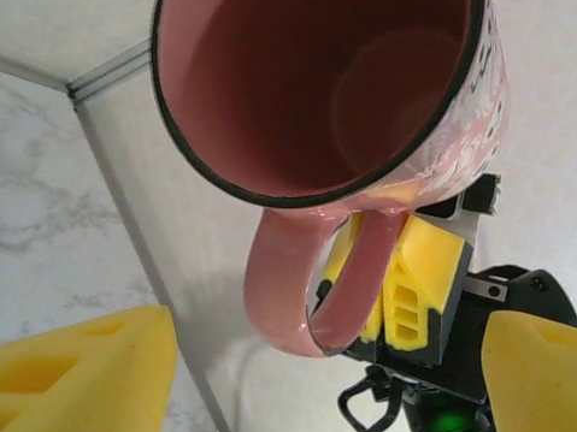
Estimate the real-world distance between the spot at pixel 388,81 and the spot at pixel 259,319. roughly 104 mm
How much more distant than the spot at pixel 259,319 is the spot at pixel 388,81? roughly 49 mm
The spot at pixel 464,359 or the spot at pixel 157,370: which one is farther away from the camera? the spot at pixel 464,359
The spot at pixel 76,126 or the spot at pixel 453,35, which one's closer? the spot at pixel 453,35
Let me know the depth of the spot at pixel 11,317. roughly 514 mm
I want to know how far the spot at pixel 453,35 is from the spot at pixel 464,359. roughly 153 mm
Can you measure the spot at pixel 157,370 to the spot at pixel 11,317? roughly 502 mm
